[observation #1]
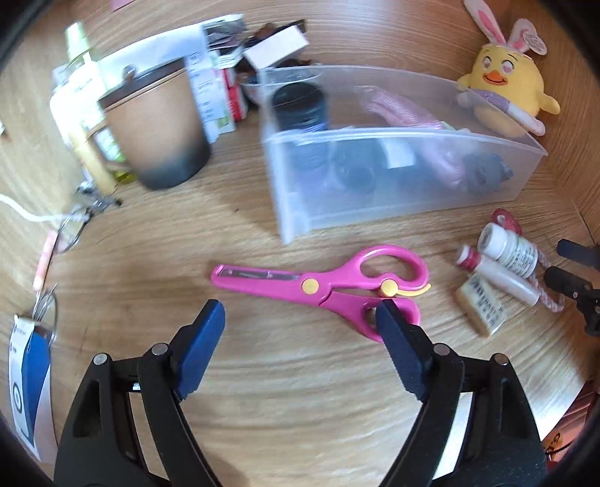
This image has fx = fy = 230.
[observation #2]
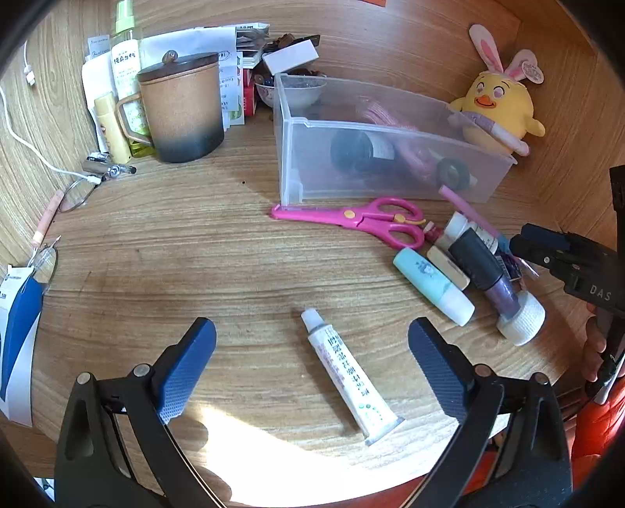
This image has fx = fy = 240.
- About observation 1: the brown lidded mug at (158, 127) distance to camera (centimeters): 14.5
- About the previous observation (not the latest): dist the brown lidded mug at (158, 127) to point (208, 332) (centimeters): 16.3
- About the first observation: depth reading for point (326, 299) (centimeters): 12.5
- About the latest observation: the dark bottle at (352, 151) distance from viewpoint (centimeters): 16.6
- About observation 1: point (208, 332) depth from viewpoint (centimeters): 8.9
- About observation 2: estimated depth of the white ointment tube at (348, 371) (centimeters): 11.1
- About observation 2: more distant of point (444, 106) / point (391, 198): point (444, 106)
